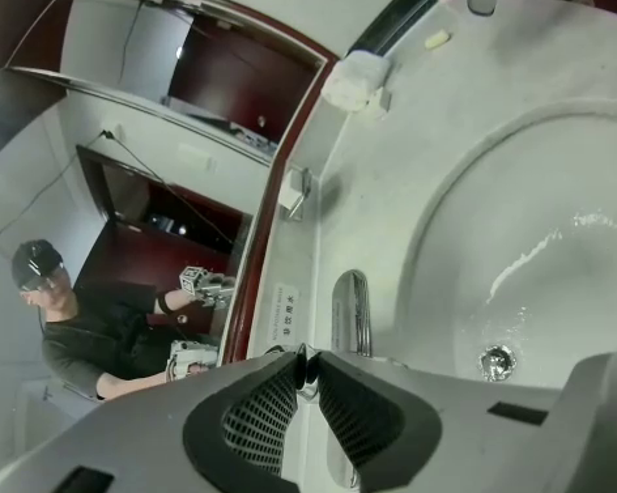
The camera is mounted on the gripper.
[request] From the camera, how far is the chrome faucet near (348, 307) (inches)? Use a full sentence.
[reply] The chrome faucet near (348, 307) appears at a camera distance of 10.0 in.
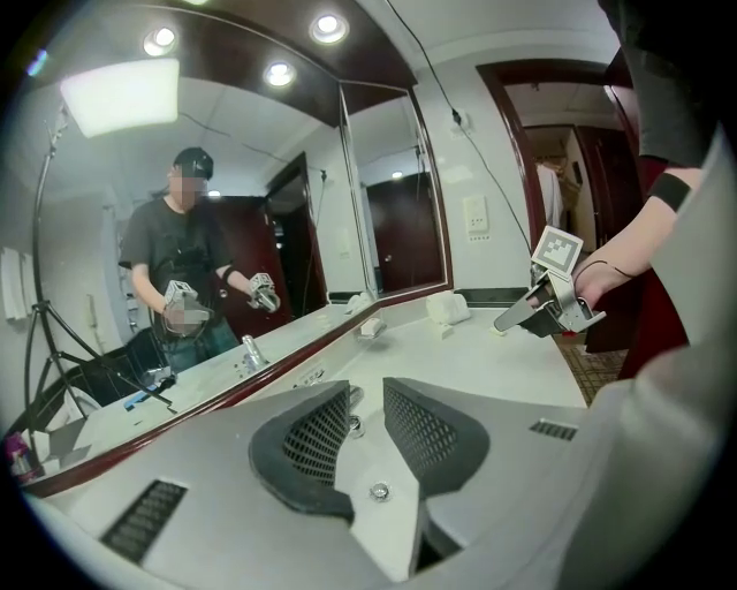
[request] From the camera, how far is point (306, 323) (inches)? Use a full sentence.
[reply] Point (306, 323) appears at a camera distance of 37.8 in.
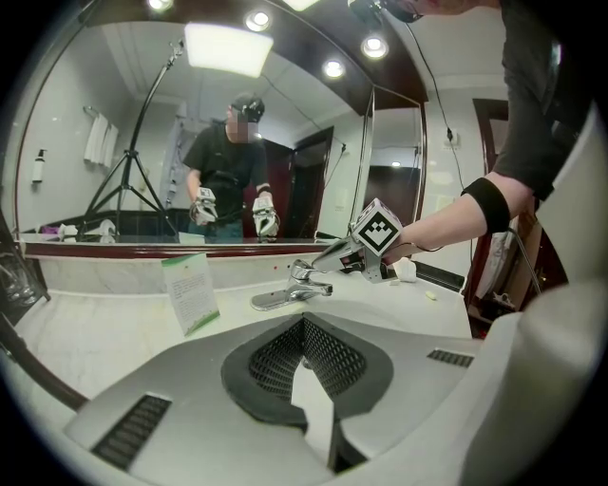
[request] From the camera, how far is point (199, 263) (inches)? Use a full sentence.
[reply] Point (199, 263) appears at a camera distance of 9.9 in.
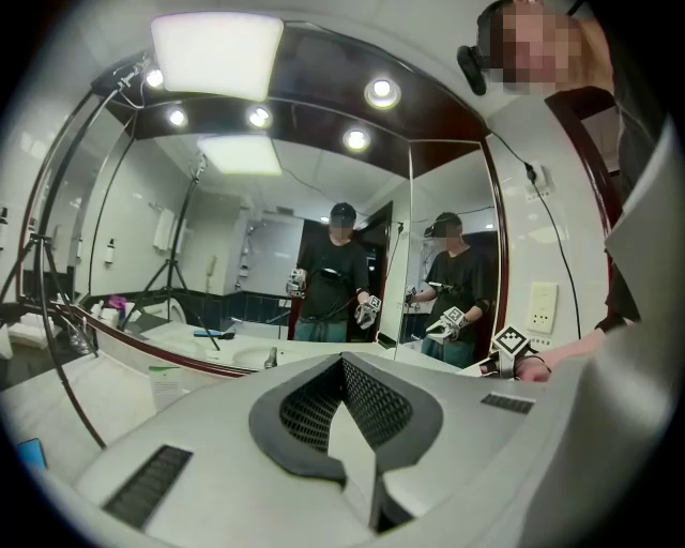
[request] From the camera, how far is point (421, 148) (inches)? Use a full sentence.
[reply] Point (421, 148) appears at a camera distance of 25.8 in.
